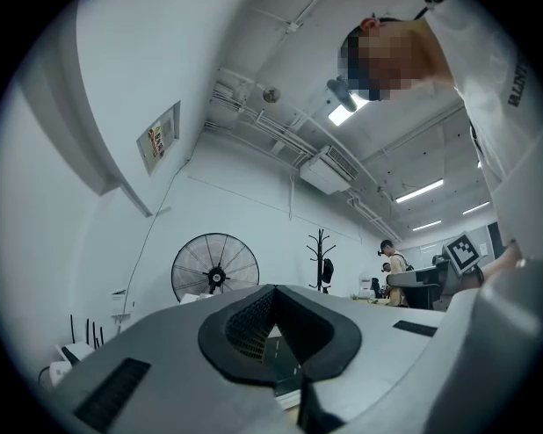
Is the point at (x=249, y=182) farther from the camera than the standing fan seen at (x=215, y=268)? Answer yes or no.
yes
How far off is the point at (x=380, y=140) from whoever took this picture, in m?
That's 1.788 metres.
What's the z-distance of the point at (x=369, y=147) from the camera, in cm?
199.5 centimetres, roughly.
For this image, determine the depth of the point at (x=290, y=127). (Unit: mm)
Looks like 1854 millimetres.
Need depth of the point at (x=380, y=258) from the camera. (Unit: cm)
Depth: 369.8 centimetres.
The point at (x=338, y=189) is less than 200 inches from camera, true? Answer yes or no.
yes
